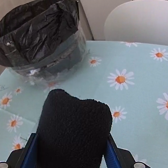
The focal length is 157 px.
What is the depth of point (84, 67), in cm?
41.7
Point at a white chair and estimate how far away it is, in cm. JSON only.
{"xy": [158, 23], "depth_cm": 41.4}
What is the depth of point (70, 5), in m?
0.29
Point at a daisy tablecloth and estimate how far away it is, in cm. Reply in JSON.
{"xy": [140, 107], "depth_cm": 29.0}
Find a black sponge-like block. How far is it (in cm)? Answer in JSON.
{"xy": [74, 137], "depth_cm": 9.6}
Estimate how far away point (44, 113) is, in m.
0.11
